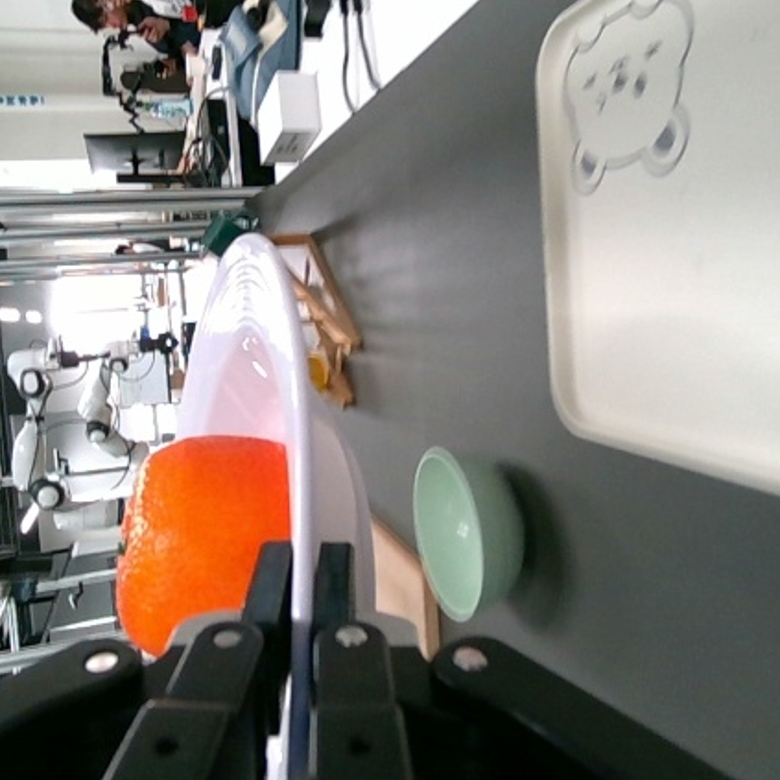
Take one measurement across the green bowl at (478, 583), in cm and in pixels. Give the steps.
Actual span ≈ 12.5 cm
Edge pixels: (468, 456), (468, 618)
Span in the image = 618 − 456 = 162 px
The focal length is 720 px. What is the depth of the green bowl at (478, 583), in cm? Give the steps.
Distance = focal length × actual span / span in the image = 720 × 12.5 / 162 = 55.6 cm
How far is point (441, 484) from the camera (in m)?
0.634
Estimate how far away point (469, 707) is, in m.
0.103
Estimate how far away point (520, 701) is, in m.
0.099
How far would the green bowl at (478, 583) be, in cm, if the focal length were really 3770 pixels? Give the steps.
Distance = focal length × actual span / span in the image = 3770 × 12.5 / 162 = 290.9 cm
